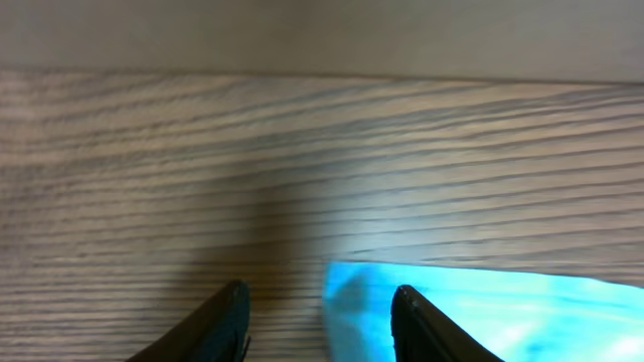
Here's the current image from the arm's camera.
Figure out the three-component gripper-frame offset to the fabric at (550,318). right by 93 mm, down by 35 mm and forward by 23 mm
